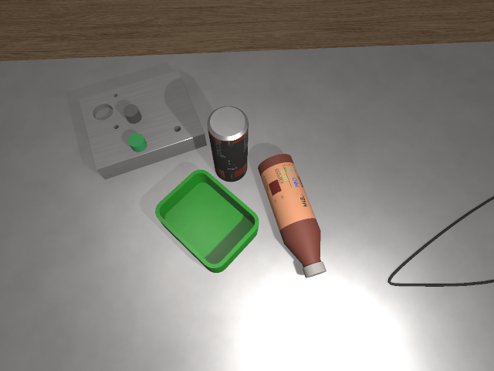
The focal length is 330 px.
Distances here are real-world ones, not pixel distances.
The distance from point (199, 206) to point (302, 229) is 16 centimetres.
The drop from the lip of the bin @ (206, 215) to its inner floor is 3 centimetres.
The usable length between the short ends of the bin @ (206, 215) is 12 centimetres.
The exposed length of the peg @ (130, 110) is 2 centimetres.
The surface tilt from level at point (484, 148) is 0°.
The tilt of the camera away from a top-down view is 23°.
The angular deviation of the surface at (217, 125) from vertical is 90°.
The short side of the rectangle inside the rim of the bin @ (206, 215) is 9 centimetres.
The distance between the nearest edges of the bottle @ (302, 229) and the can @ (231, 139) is 2 centimetres.
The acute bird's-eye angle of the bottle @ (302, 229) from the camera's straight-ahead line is 18°.
